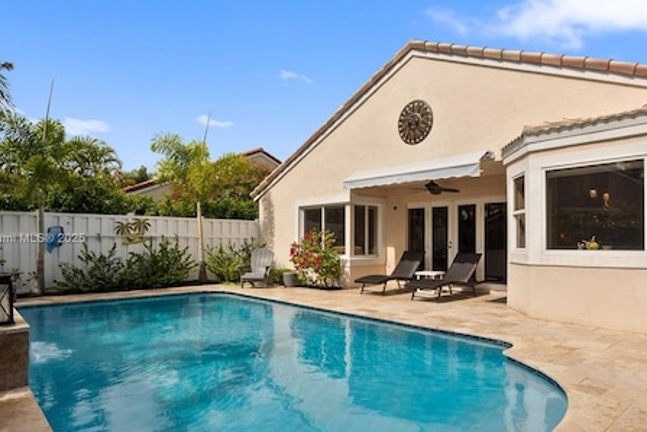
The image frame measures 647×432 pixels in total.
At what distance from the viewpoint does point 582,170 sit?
11149 mm

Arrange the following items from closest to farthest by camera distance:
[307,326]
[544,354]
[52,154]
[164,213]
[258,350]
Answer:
[544,354] → [258,350] → [307,326] → [52,154] → [164,213]

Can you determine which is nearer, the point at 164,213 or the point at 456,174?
the point at 456,174

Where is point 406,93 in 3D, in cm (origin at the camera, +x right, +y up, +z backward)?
(366, 531, -1878)

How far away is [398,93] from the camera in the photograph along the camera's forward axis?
62.6 ft

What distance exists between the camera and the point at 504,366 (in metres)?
8.43

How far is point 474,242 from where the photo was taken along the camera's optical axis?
18.4 m

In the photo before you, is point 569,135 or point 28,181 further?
point 28,181

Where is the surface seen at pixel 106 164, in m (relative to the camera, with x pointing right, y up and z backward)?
(-18.09, 4.22, -38.35)

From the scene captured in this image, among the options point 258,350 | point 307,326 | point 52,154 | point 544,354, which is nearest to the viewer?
point 544,354

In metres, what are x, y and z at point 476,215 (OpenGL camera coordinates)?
(6.76, 0.02, -18.26)

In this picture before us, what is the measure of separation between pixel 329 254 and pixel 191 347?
31.8ft

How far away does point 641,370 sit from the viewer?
709 cm

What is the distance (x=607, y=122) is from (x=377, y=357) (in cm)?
832

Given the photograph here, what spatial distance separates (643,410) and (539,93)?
1143 cm

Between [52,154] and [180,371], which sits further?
[52,154]

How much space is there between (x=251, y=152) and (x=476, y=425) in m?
39.7

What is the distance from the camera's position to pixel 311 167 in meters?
22.9

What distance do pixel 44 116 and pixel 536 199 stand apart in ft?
70.0

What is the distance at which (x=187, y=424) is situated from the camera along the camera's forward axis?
6.81 metres

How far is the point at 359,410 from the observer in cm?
709

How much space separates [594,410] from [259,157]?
4151 cm

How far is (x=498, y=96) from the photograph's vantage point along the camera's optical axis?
50.2ft
